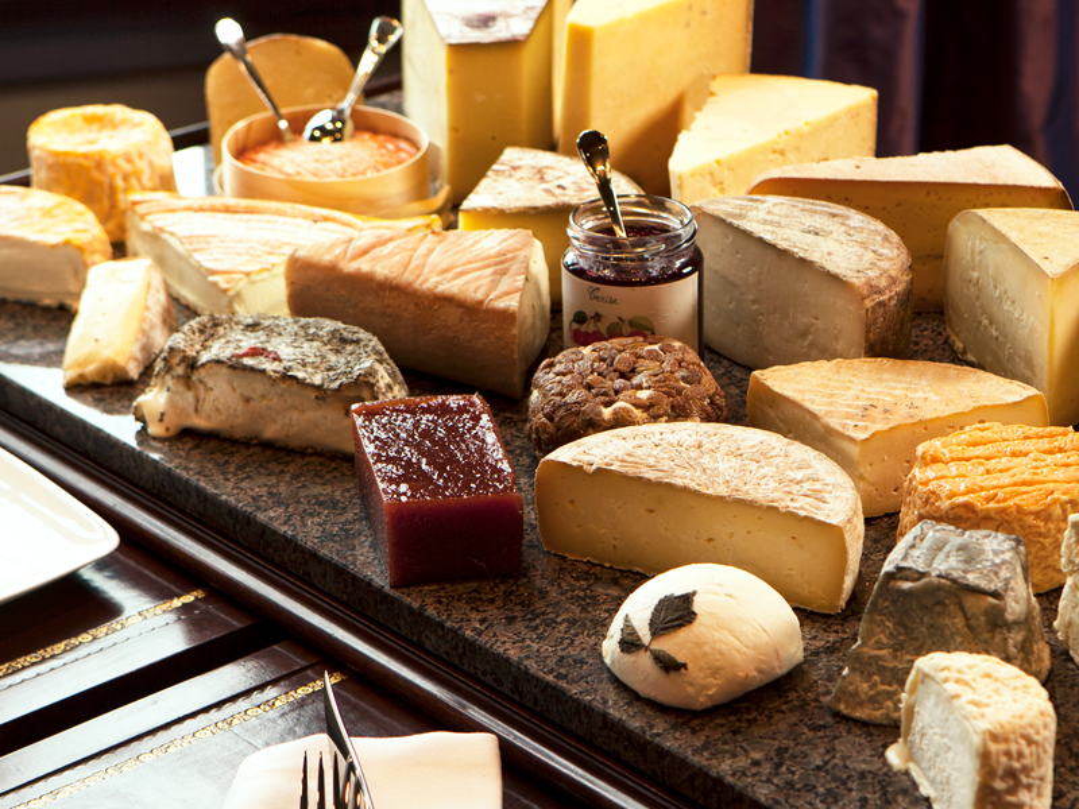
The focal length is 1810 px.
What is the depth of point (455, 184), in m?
1.234
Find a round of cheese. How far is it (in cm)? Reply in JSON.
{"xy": [702, 637], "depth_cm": 72.7}
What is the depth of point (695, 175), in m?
1.076
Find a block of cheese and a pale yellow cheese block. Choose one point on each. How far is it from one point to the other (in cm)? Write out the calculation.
Block of cheese: pixel (706, 506), depth ≈ 79.9 cm
Pale yellow cheese block: pixel (923, 197), depth ≈ 103.5 cm
Gap in the image plane ≈ 21.9 cm
Depth gap = 103.5 − 79.9 = 23.6 cm
Distance = √(gap in the image plane² + depth gap²) = √(21.9² + 23.6²) = 32.2 cm
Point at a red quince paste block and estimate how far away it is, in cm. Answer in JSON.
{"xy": [439, 488], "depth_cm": 80.2}
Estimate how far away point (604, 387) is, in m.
0.888
